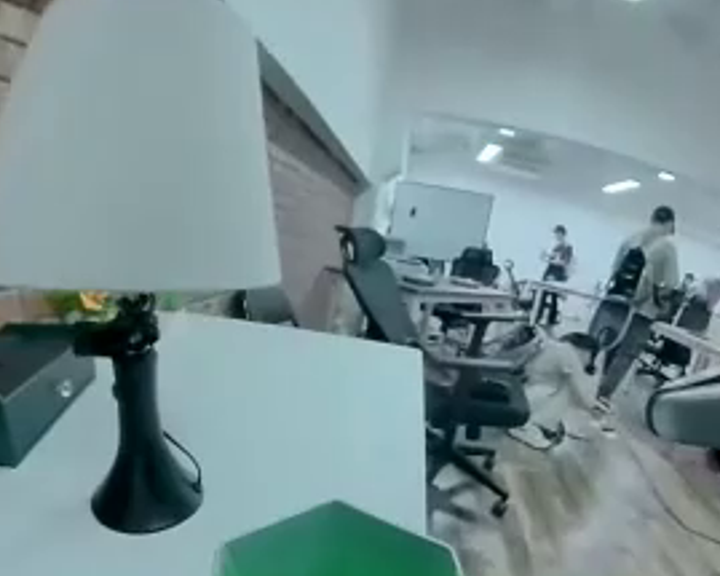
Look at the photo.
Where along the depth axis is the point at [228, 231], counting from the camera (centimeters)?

22.2 centimeters.

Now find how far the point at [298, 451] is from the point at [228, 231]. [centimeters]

28.7 centimeters.

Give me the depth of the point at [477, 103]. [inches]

128.9 inches.

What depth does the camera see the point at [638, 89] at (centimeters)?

303.7 centimeters.

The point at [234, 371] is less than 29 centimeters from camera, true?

No.

